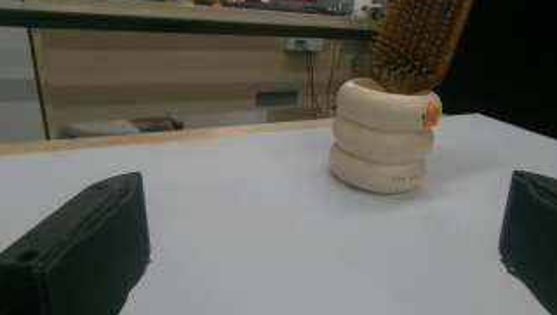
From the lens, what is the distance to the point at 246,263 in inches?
10.12

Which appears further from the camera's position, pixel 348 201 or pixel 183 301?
pixel 348 201

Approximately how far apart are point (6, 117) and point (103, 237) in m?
1.423

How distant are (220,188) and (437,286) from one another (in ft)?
0.659

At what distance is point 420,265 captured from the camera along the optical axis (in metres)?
0.271

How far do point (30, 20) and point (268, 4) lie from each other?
1147mm

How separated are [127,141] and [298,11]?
1.631m

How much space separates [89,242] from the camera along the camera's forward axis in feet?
0.220

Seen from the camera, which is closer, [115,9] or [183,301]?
[183,301]

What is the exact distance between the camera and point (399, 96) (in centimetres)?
33.3

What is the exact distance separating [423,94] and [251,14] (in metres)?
1.297

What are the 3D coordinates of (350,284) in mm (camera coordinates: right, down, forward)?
(48, 84, 246)

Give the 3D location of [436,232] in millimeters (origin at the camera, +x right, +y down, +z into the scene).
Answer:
(133, 63, 315)

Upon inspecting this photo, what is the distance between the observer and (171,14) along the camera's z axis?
133.4cm

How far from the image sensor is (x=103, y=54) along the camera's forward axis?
51.63 inches

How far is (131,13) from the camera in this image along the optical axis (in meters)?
1.256

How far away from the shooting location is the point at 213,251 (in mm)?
266

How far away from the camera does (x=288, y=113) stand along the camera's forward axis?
5.821ft

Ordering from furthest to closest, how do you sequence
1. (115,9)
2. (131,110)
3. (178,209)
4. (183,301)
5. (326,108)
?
(326,108)
(131,110)
(115,9)
(178,209)
(183,301)

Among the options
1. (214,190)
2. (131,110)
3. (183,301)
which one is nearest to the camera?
(183,301)

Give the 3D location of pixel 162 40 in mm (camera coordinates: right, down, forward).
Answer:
(-423, -426, 1384)

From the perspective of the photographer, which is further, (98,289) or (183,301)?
(183,301)

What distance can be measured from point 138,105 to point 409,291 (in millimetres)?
1383
